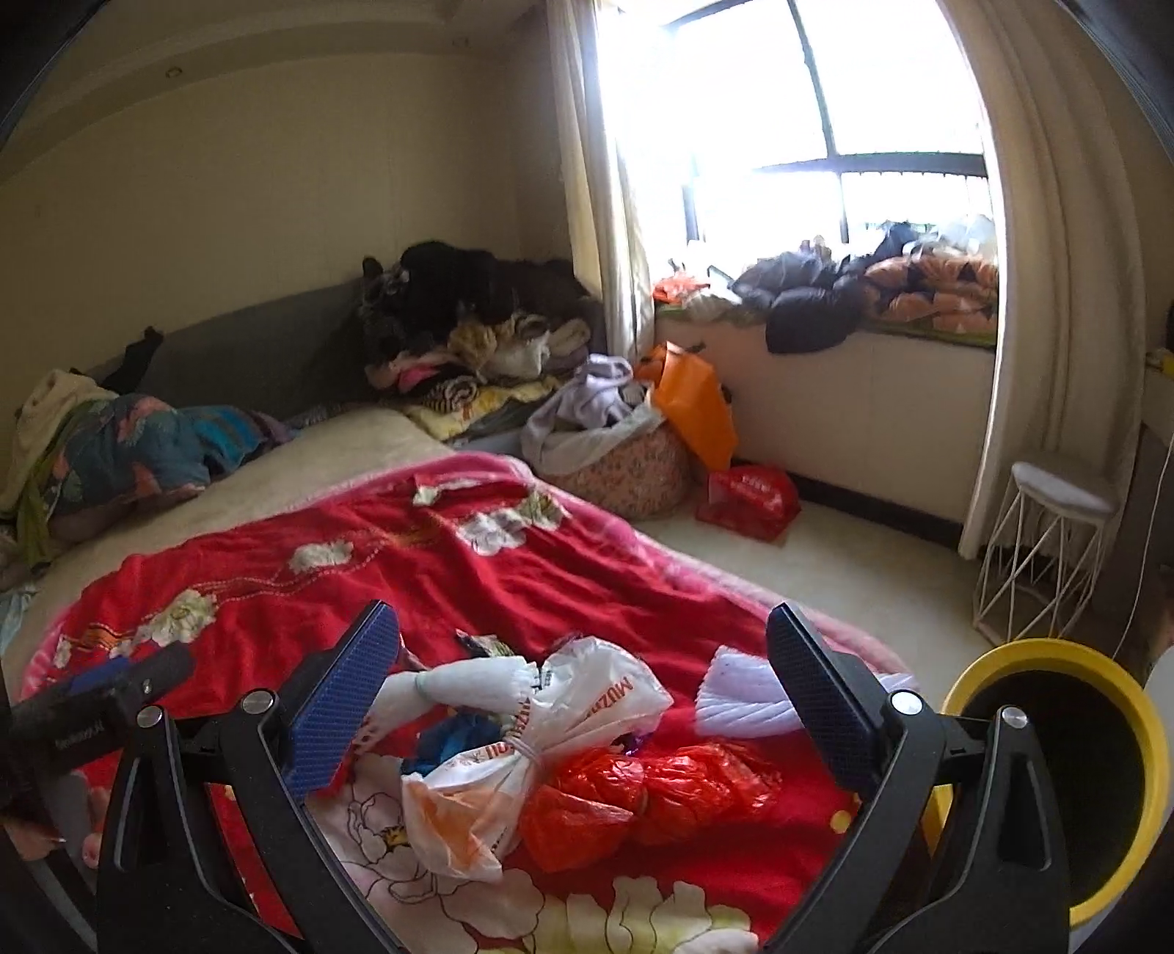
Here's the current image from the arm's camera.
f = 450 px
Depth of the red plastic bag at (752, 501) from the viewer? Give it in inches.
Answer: around 55.8 in
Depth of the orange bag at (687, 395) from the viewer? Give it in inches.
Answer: around 58.2 in
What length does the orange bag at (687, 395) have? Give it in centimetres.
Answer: around 47.4 cm
